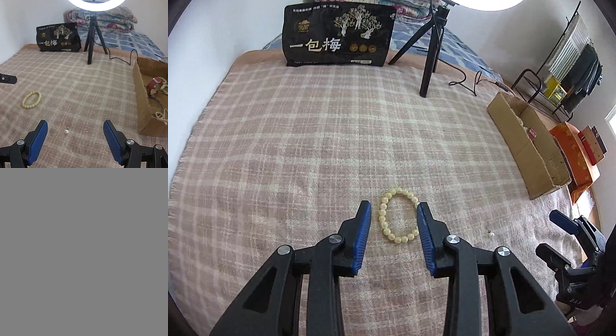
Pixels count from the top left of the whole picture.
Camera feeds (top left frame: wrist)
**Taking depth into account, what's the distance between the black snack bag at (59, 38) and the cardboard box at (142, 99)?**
around 45.0 cm

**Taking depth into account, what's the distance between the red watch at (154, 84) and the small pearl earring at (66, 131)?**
around 24.2 cm

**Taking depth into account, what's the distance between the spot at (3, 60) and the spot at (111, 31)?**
around 102.4 cm

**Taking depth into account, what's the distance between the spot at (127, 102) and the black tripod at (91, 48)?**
around 25.4 cm

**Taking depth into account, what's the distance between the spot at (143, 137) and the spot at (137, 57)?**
around 25.6 cm

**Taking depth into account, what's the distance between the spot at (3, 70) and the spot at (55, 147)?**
around 44.8 cm

